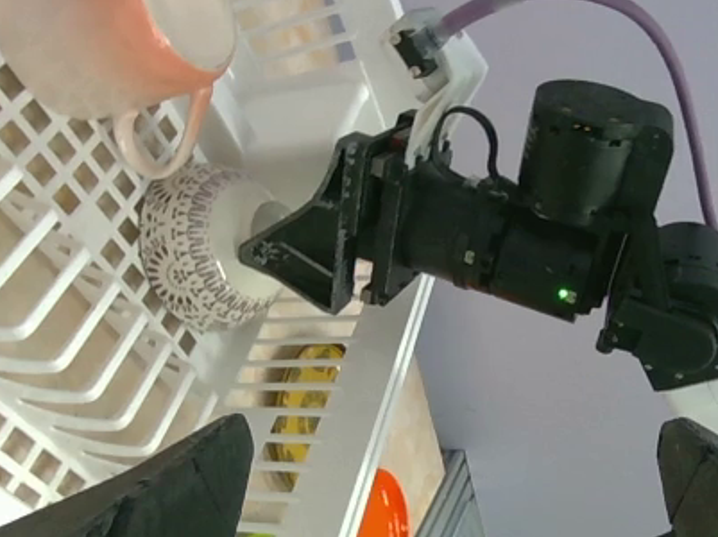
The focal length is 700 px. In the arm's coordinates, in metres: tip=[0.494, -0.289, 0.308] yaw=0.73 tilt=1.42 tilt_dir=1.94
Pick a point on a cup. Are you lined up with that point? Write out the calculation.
Cup: at (110, 11)
Going straight down, the gripper lands: left of the picture
Error right in the picture ≈ 0.035 m
Error up in the picture ≈ 0.218 m
Picture right, in the arm's axes = (cos(yaw), sin(yaw)) = (cos(0.73), sin(0.73)) = (0.745, 0.667)
Picture up, in the arm's axes = (-sin(yaw), cos(yaw)) = (-0.667, 0.745)
Move = error right × picture right + error up × picture up = 0.035 × (0.745, 0.667) + 0.218 × (-0.667, 0.745) = (-0.119, 0.186) m
New position = tip + move = (0.494, -0.289) + (-0.119, 0.186) = (0.375, -0.103) m
Length of the move = √((-0.119)² + 0.186²) = 0.221 m
Lined up (within 0.02 m)? 0.221 ≥ 0.02, so no
